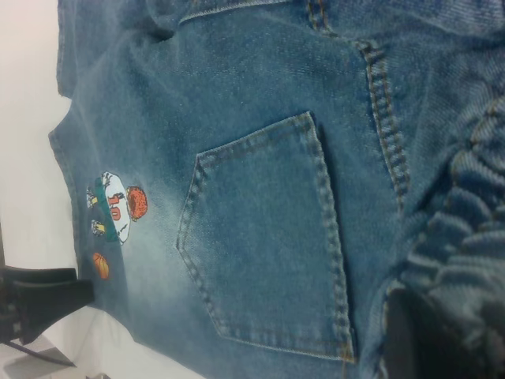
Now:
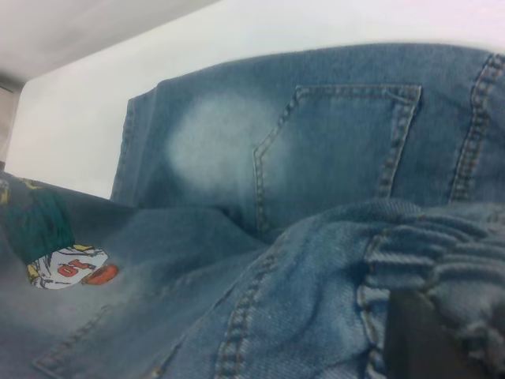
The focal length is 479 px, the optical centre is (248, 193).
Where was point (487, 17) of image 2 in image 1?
out of view
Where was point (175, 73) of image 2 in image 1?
out of view
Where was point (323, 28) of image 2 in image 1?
out of view
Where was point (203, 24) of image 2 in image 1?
out of view
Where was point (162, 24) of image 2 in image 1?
out of view
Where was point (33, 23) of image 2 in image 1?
out of view
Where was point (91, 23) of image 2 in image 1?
out of view
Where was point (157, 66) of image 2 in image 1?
out of view
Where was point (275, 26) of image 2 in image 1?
out of view
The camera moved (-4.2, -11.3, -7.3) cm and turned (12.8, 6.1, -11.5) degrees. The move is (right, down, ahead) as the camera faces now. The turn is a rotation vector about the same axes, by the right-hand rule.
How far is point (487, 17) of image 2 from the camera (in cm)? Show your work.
In image 1: out of view, so can't triangulate
Depth ≈ 30.8 cm
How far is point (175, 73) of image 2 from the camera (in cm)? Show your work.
In image 1: out of view, so can't triangulate
Depth ≈ 56.0 cm
